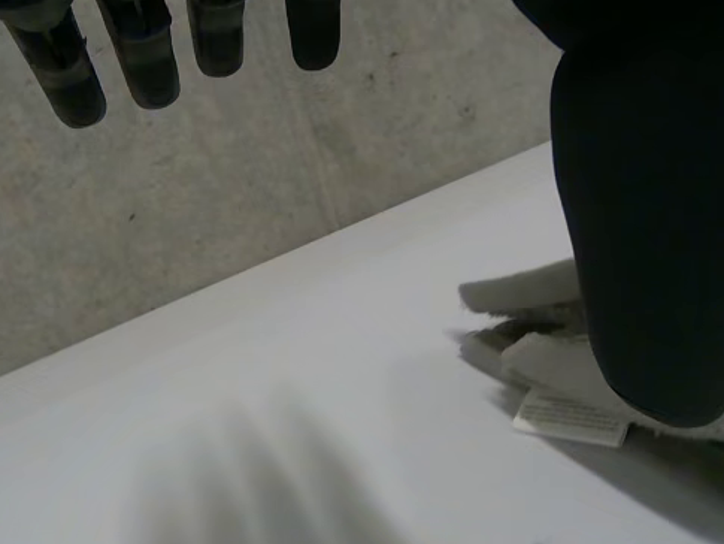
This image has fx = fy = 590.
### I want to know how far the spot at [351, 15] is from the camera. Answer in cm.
around 66.6 cm

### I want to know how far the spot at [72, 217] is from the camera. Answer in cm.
around 58.0 cm

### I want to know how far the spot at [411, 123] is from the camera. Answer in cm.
around 71.8 cm

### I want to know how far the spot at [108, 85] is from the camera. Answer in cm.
around 57.5 cm

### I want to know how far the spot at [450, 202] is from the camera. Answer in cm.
around 67.1 cm

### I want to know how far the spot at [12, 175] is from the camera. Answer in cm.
around 55.3 cm

